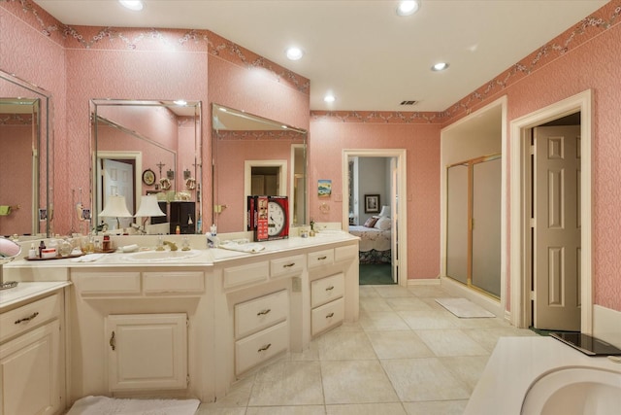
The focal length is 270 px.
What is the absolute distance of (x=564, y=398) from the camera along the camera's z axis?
1.17m

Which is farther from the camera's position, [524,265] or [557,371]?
[524,265]

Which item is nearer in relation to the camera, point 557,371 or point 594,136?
point 557,371

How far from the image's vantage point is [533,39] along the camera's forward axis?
2.18 m

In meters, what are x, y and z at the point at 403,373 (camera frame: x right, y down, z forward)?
(0.65, 1.16, 1.88)

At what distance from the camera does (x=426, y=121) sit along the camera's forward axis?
3852mm

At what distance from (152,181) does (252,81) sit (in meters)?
1.22

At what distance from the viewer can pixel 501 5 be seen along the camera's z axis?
1814 millimetres

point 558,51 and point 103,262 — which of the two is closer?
point 103,262

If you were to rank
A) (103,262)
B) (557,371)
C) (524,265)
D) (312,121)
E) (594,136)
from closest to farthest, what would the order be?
(557,371) → (103,262) → (594,136) → (524,265) → (312,121)

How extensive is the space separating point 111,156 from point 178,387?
5.49 ft

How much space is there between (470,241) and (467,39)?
2.36 meters

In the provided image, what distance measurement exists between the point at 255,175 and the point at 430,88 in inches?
89.9

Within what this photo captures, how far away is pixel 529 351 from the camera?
1.33 m

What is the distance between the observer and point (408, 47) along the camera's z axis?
2.30m

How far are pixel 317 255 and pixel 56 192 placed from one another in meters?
1.96

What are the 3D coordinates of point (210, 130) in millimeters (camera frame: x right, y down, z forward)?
(-794, -606, 2119)

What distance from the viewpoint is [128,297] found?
151cm

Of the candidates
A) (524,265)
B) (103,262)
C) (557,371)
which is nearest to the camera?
(557,371)

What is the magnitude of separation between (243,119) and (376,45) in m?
1.30

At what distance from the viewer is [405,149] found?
3.82 metres

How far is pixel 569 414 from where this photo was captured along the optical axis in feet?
3.80

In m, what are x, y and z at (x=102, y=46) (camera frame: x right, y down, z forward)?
(-1.56, -1.21, 2.01)
